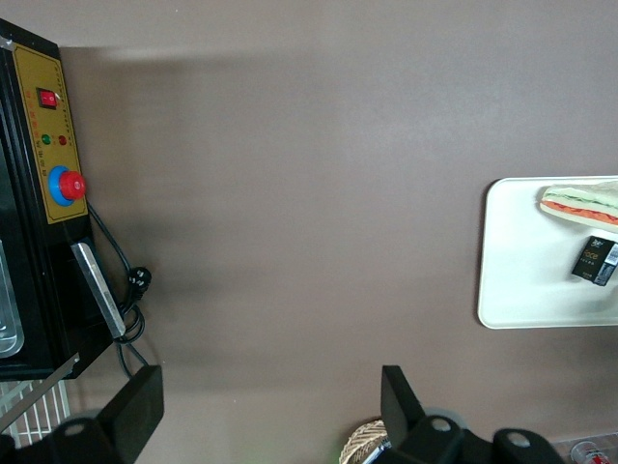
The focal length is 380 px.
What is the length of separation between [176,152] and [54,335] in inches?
12.01

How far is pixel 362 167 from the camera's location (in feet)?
1.928

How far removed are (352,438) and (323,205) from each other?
414 mm

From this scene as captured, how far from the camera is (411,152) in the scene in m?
0.583

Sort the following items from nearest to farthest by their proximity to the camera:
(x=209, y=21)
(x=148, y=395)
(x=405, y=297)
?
(x=148, y=395), (x=209, y=21), (x=405, y=297)

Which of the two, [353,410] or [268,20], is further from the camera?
[353,410]

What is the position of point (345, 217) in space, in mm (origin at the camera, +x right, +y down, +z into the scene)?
(54, -31, 604)

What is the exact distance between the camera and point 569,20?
21.46 inches

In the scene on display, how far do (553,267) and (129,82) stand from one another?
2.420 feet

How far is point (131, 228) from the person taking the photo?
0.604 metres

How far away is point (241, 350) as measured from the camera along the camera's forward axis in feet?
2.138

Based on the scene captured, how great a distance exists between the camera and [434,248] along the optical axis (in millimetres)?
616

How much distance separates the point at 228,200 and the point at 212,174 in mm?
47

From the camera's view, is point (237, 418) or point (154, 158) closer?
point (154, 158)

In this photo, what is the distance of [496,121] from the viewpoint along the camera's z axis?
1.878 feet

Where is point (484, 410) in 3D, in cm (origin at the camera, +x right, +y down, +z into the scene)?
(31.6, 31.7, 68.1)

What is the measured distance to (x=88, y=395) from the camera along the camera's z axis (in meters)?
0.674

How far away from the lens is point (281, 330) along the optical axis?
0.645 metres

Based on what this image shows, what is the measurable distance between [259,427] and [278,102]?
0.568 metres

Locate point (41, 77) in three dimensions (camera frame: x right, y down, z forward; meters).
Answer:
(-0.354, -0.208, 0.488)

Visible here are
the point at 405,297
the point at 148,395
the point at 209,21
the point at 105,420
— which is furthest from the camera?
the point at 405,297

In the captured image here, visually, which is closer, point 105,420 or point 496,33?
point 105,420

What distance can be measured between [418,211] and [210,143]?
34.6 centimetres
